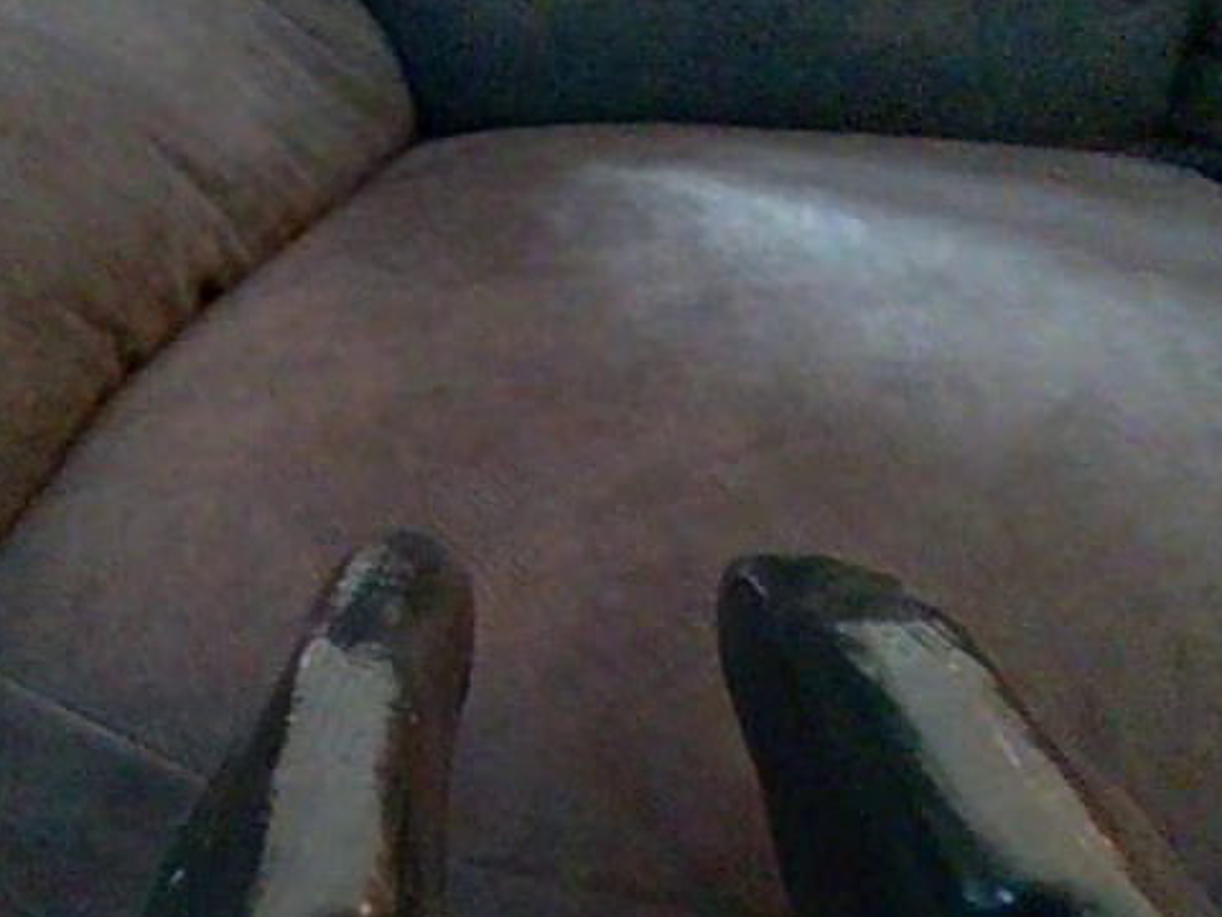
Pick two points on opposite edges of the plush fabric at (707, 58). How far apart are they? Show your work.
Actual size ≈ 42.7 cm
Opposite edges: (403, 58), (1177, 58)
Size in pixels = 1177 - 403 = 774 px
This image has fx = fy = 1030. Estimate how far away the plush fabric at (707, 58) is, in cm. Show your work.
Depth = focal length * actual size / size in pixels = 1030 * 42.7 / 774 = 56.8 cm
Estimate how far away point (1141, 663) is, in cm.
25.2
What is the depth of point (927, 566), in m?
0.271
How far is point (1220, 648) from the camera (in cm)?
25.3
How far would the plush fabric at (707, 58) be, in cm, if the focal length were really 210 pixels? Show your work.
Depth = focal length * actual size / size in pixels = 210 * 42.7 / 774 = 11.6 cm
